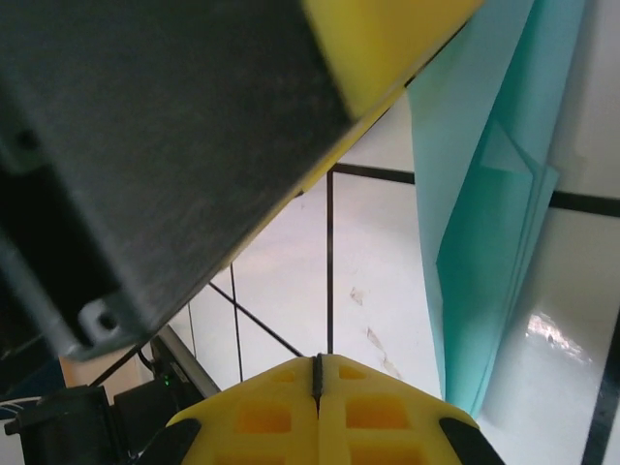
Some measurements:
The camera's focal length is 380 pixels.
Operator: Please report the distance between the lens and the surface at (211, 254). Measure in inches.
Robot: 1.7 inches.
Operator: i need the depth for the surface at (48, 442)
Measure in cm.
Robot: 32.2 centimetres.
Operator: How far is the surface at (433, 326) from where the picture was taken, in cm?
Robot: 12.5 centimetres.
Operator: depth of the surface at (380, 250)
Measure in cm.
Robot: 13.8 centimetres.
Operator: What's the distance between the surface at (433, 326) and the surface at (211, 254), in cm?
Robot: 10.1 centimetres.
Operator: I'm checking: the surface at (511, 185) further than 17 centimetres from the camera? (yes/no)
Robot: No.
